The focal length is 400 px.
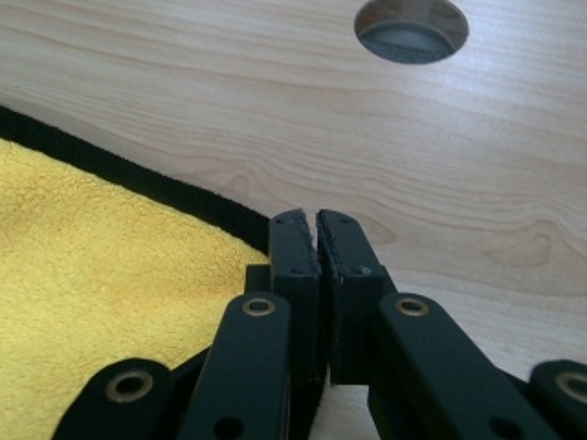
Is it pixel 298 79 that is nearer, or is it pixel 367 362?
pixel 367 362

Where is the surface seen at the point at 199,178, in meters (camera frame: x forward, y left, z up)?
(0.150, 0.036, 0.016)

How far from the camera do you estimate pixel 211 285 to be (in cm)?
11.1

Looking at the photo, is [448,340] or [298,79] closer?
[448,340]

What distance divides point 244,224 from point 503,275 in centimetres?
8.3

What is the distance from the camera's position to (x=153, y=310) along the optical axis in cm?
10.7

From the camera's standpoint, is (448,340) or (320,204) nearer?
(448,340)

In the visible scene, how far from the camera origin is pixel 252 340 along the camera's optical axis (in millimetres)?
62

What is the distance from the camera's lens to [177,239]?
0.397 feet

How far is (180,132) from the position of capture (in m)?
0.161

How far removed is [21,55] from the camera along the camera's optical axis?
0.612 feet

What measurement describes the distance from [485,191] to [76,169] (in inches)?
5.82

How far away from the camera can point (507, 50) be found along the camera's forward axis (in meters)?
0.173

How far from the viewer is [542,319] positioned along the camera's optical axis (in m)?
0.122

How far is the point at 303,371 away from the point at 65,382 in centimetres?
6.1

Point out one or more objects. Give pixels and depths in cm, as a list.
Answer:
- cloth [8,275]: 11.8 cm

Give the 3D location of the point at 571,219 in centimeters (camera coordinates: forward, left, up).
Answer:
(13.6, -9.3, 0.0)

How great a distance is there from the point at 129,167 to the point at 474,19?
0.164m
